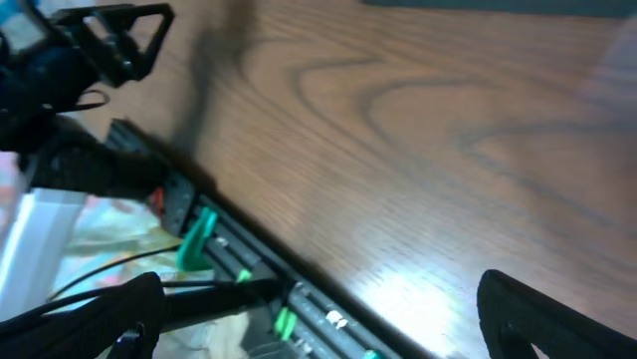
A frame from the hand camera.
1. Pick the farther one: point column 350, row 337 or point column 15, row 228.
Point column 15, row 228
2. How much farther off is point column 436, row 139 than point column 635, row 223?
About 7.2 centimeters
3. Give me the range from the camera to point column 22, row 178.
About 30.3 centimeters
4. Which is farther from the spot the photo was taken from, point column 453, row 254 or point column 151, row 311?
Point column 453, row 254
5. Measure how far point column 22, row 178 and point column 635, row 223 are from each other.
About 47.9 centimeters
